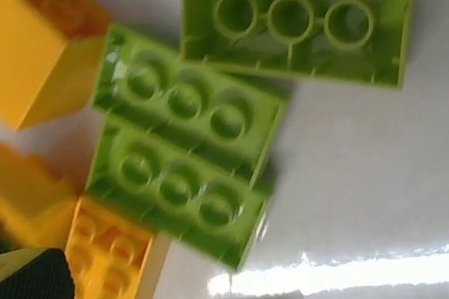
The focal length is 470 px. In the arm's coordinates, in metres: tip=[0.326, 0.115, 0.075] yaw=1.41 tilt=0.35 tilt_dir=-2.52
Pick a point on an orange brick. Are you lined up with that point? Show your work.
Orange brick: pixel (25, 46)
Spot straight below the gripper: (347, 166)
Gap right in the image ≈ -0.094 m
Gap up in the image ≈ 0.040 m
Image right, in the arm's axes = (cos(yaw), sin(yaw)) = (cos(1.41), sin(1.41)) = (0.160, 0.987)
Image up, in the arm's axes = (-sin(yaw), cos(yaw)) = (-0.987, 0.160)
Move = gap right * image right + gap up * image up = -0.094 * (0.160, 0.987) + 0.040 * (-0.987, 0.160) = (-0.055, -0.086) m
Goal = tip + move = (0.326, 0.115) + (-0.055, -0.086) = (0.271, 0.029) m
Length of the move = sqrt((-0.055)^2 + (-0.086)^2) = 0.102 m
Lined up (within 0.02 m)? 0.102 >= 0.02, so no
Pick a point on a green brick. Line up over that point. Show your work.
Green brick: pixel (295, 22)
Spot straight below the gripper: (347, 166)
Gap right in the image ≈ -0.015 m
Gap up in the image ≈ 0.047 m
Image right, in the arm's axes = (cos(yaw), sin(yaw)) = (cos(1.41), sin(1.41)) = (0.160, 0.987)
Image up, in the arm's axes = (-sin(yaw), cos(yaw)) = (-0.987, 0.160)
Move = gap right * image right + gap up * image up = -0.015 * (0.160, 0.987) + 0.047 * (-0.987, 0.160) = (-0.049, -0.007) m
Goal = tip + move = (0.326, 0.115) + (-0.049, -0.007) = (0.277, 0.108) m
Length of the move = sqrt((-0.049)^2 + (-0.007)^2) = 0.049 m
Already lined up (within 0.02 m)? 0.049 >= 0.02, so no
